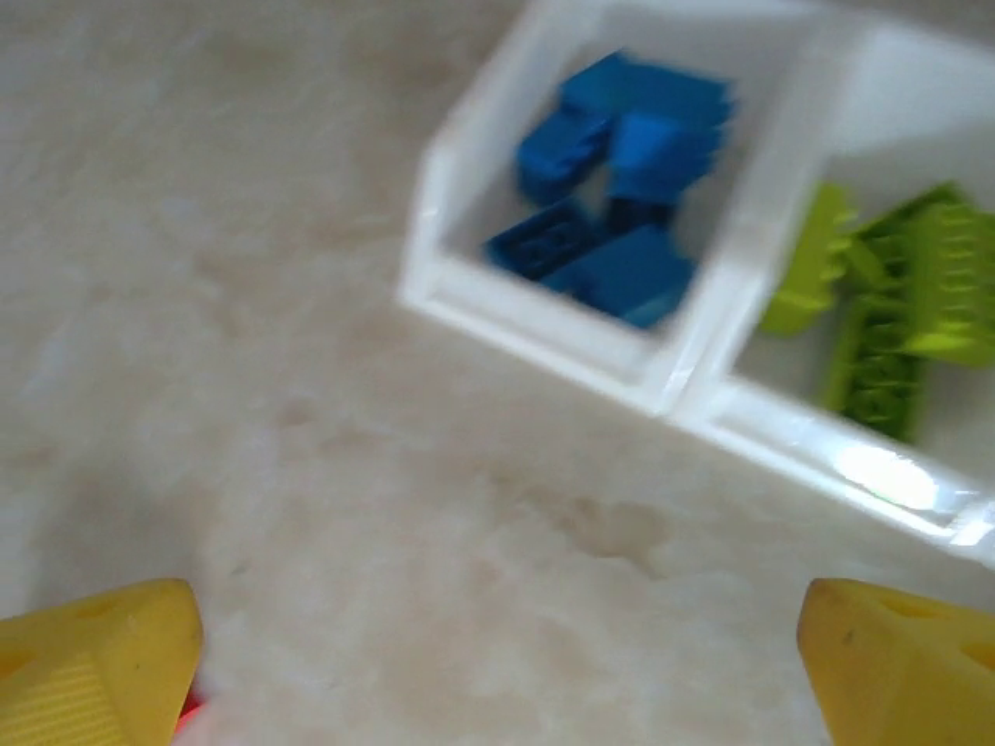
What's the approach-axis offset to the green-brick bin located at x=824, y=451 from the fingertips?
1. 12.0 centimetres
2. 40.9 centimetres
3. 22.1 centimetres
1
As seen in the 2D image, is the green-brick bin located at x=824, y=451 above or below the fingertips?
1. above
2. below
1
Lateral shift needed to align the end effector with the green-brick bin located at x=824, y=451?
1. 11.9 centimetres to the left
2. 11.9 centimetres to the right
2
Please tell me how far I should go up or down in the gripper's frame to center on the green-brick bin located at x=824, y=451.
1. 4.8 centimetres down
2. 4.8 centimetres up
1
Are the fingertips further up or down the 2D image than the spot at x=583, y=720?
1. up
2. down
1
